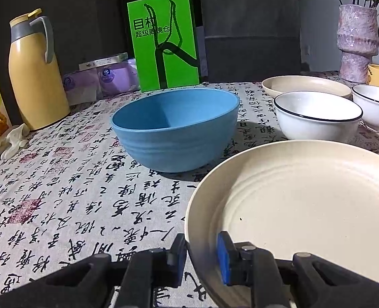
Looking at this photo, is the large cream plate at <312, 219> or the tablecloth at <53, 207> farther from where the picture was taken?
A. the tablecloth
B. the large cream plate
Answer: A.
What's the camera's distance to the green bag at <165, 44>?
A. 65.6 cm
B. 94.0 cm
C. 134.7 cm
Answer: A.
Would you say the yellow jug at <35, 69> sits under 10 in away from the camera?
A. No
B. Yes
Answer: A.
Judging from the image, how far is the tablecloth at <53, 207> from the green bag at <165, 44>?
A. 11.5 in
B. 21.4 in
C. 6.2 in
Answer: B.
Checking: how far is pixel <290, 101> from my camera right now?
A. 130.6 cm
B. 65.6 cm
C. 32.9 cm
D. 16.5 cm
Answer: C.
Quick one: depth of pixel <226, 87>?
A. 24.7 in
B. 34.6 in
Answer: A.
